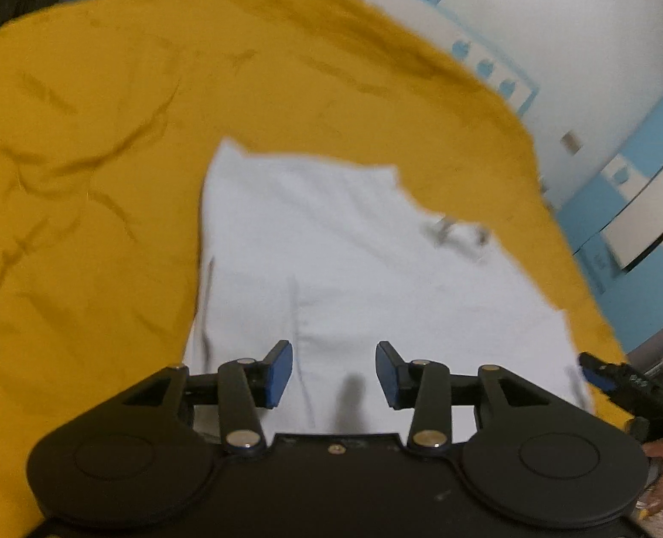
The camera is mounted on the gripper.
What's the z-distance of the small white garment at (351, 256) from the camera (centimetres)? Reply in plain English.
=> Measured from the camera, the small white garment at (351, 256) is 23.0 cm away.
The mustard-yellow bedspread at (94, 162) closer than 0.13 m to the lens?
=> no
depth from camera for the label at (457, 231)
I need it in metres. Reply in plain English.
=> From the lens, the label at (457, 231) is about 0.326 m away.
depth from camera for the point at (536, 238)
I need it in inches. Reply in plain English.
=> The distance from the camera to the point at (536, 238) is 22.8 in.
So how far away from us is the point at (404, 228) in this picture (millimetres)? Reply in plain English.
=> Measured from the camera, the point at (404, 228) is 289 mm away.
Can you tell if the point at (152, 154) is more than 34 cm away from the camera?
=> no
